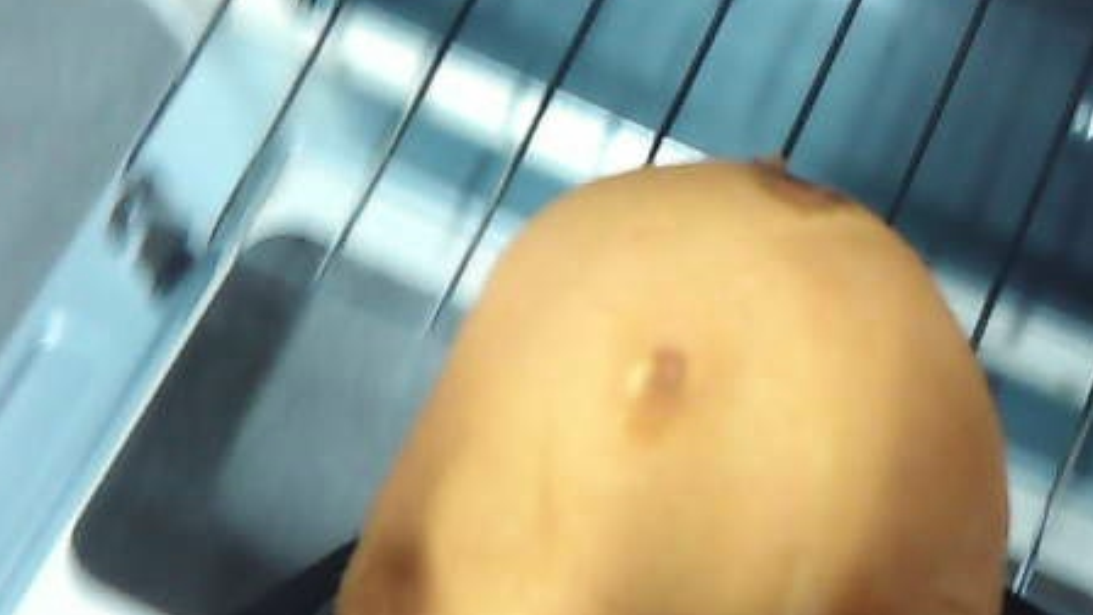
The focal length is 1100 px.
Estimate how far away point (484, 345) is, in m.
0.093
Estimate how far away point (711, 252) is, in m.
0.087
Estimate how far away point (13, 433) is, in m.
0.280
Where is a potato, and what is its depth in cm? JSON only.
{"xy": [677, 552], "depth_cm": 7.9}
